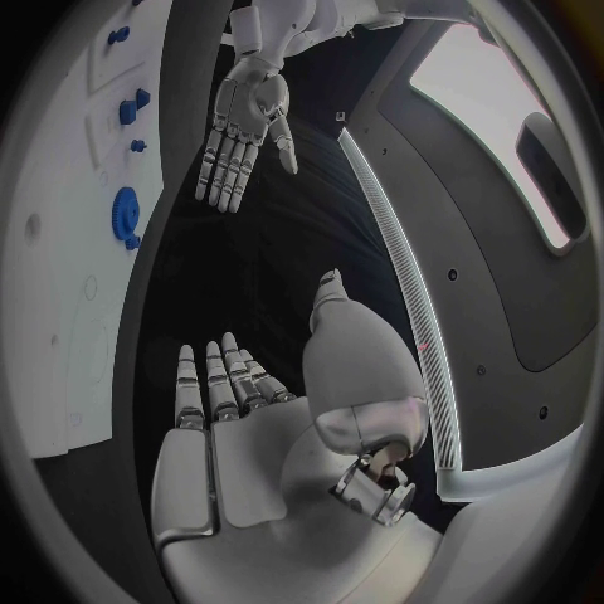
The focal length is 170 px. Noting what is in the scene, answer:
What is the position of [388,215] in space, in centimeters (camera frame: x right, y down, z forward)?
(92.2, -69.9, 148.8)

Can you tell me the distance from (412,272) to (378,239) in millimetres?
457

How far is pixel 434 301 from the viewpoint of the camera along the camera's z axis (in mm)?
1023

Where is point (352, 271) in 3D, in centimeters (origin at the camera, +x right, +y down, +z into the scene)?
(38.2, -16.8, 111.5)

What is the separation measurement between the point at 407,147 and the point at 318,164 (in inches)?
35.58

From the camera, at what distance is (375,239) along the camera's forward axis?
1.502m

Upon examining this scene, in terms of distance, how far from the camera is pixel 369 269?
1230 millimetres

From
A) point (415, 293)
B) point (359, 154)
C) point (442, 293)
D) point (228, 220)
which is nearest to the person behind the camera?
point (228, 220)

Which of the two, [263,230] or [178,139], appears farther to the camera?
[263,230]

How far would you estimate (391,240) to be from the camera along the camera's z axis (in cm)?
143.7

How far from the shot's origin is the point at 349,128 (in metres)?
2.087

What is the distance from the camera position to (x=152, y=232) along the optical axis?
0.270 meters

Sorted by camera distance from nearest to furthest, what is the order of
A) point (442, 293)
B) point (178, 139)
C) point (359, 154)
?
point (178, 139) → point (442, 293) → point (359, 154)

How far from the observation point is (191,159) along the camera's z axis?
1.419 feet

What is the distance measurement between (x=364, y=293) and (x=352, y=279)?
110mm

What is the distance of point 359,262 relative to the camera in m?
1.197

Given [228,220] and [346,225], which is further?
[346,225]

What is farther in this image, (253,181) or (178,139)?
(253,181)

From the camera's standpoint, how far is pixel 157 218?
11.19 inches

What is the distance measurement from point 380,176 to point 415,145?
52.3cm

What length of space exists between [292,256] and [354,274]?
1.527ft

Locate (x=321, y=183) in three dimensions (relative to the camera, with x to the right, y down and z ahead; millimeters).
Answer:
(221, -872, 1397)

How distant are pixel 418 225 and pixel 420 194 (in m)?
0.221
